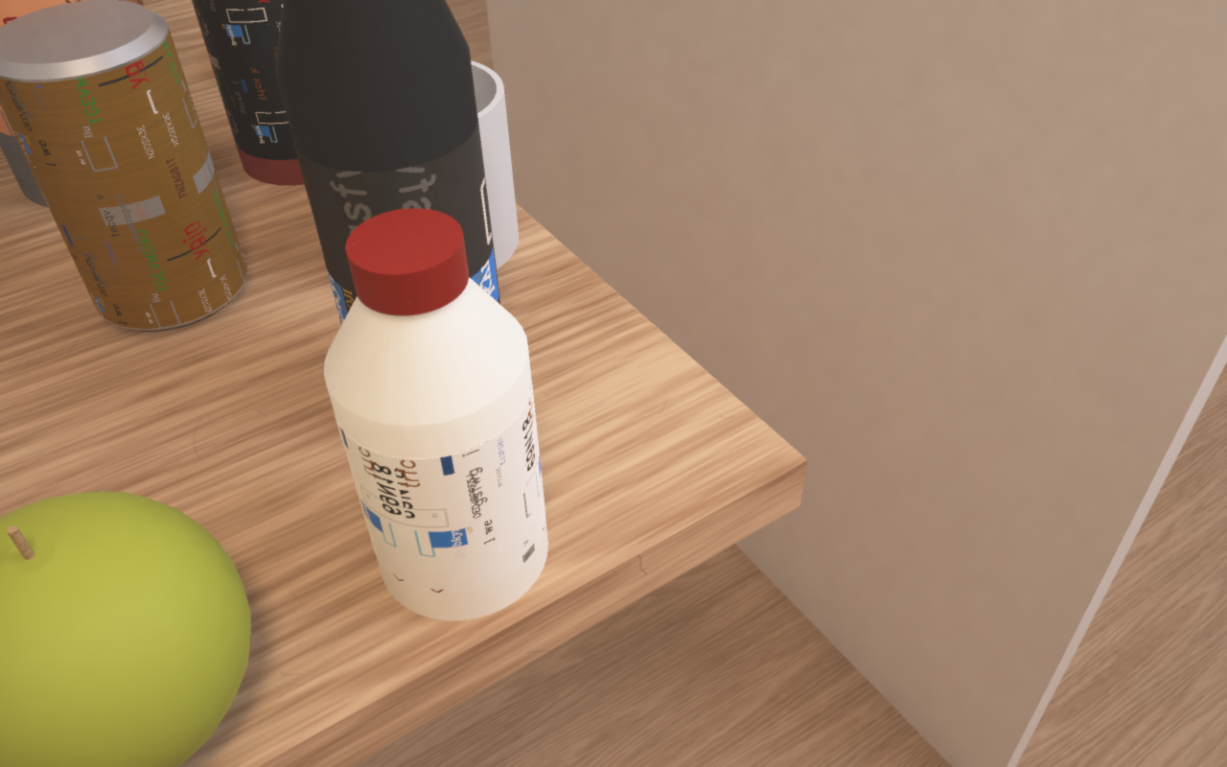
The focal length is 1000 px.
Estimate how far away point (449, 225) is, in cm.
26.2
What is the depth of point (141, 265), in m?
0.407
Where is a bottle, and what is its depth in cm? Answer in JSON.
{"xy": [437, 421], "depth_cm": 26.3}
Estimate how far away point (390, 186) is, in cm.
31.0
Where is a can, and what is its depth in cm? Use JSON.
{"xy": [122, 161], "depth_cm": 37.8}
